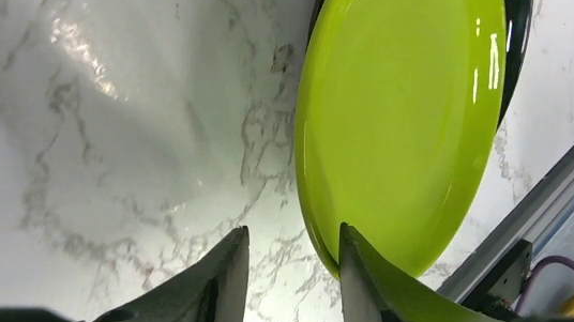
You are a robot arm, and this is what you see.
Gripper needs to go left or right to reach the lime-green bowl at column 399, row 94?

Right

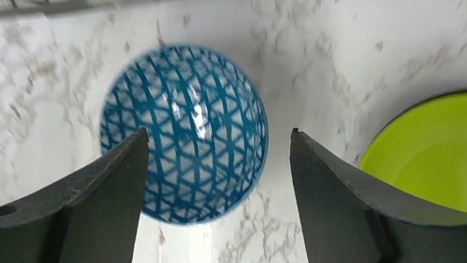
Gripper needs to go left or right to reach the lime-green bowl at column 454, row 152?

Right

